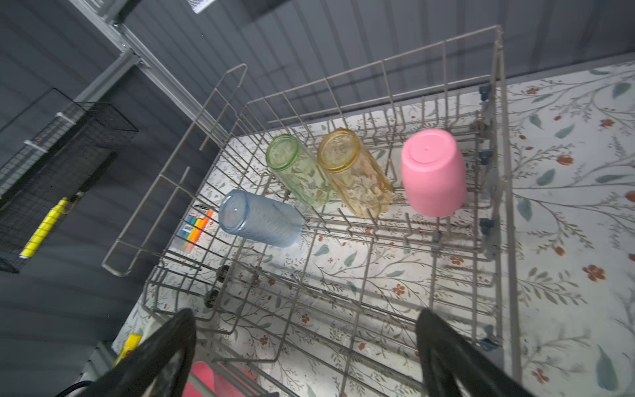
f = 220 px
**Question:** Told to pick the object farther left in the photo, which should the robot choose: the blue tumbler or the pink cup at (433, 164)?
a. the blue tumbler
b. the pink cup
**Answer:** a

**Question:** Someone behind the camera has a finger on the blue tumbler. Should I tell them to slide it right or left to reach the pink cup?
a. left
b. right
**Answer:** b

